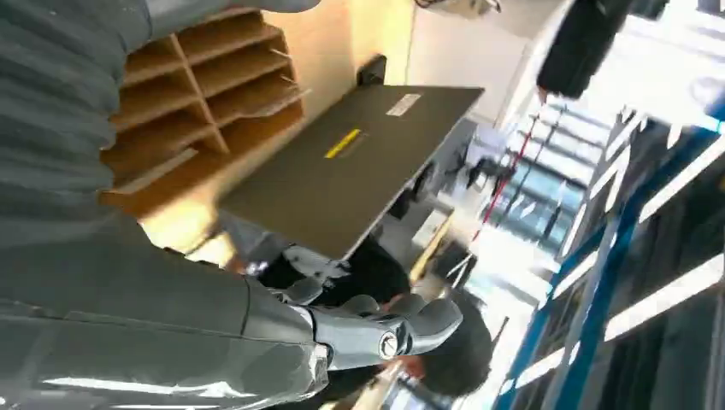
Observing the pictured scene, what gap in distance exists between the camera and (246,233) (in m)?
0.633
